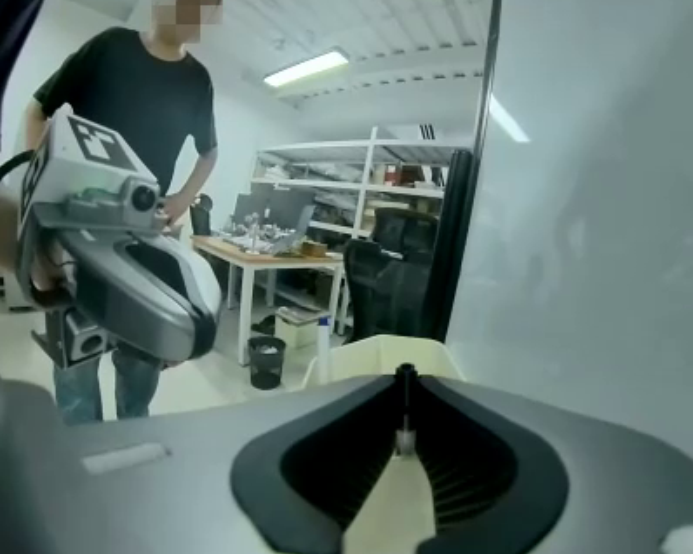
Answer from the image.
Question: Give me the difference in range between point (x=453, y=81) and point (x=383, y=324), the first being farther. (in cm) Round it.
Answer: about 107 cm

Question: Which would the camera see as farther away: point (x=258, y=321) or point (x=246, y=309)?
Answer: point (x=258, y=321)

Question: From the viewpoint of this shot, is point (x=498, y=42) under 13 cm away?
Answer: no

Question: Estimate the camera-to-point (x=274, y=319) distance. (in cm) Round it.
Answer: about 250 cm

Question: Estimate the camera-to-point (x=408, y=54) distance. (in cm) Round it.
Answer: about 203 cm

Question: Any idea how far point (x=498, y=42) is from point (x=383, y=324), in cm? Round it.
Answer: about 104 cm

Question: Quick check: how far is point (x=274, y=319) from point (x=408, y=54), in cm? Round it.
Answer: about 290 cm

